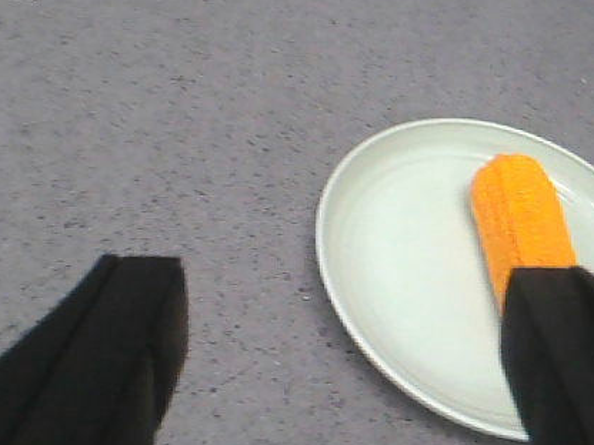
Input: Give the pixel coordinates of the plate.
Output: <394, 266>
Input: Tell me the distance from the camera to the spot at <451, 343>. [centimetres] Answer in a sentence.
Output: From the viewpoint of this photo, the spot at <451, 343> is 34.9 centimeters away.
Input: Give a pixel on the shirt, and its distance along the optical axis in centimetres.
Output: I can't see the shirt here.
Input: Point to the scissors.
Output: I can't spot any scissors.
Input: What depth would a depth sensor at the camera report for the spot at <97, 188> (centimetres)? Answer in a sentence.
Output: From the look of it, the spot at <97, 188> is 38.8 centimeters from the camera.
